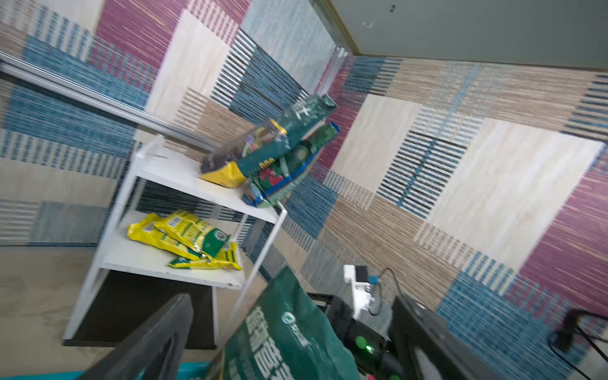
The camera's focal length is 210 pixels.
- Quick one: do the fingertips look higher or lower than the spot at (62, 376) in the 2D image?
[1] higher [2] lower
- [1] higher
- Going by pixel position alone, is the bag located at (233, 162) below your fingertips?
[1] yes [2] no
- [2] no
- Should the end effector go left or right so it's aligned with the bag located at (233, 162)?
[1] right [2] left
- [2] left
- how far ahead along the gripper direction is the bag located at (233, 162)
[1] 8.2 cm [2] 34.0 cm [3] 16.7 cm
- [2] 34.0 cm
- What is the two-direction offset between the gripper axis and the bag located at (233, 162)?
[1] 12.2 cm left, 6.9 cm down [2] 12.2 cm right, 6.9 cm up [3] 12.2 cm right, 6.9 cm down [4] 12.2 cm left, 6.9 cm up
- [1] 12.2 cm left, 6.9 cm down
